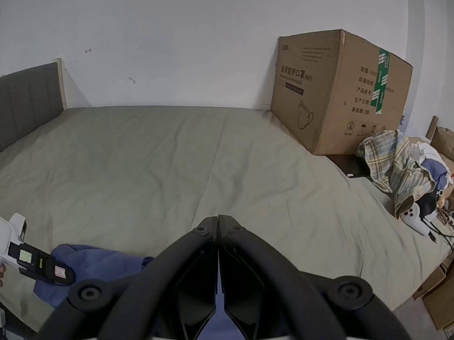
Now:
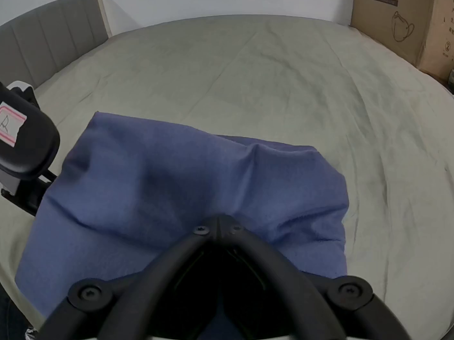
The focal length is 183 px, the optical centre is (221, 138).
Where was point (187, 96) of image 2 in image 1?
[93, 207]
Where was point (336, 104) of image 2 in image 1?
[173, 221]
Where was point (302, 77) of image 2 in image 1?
[164, 197]
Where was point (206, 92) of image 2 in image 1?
[103, 206]
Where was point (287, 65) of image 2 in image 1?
[161, 185]
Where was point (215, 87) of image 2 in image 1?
[109, 203]
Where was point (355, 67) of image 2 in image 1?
[219, 179]
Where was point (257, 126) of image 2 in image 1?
[119, 234]
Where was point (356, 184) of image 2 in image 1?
hidden
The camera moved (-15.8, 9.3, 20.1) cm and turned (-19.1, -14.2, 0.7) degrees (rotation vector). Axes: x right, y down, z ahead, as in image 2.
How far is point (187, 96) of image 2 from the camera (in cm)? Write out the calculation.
Match in image 1: (93, 207)
Lens distortion: too large to triangulate
Depth by eye ≈ 24.8 cm
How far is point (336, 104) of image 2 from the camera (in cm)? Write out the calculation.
Match in image 1: (173, 221)
Lens distortion: too large to triangulate
Depth by eye ≈ 21.0 cm
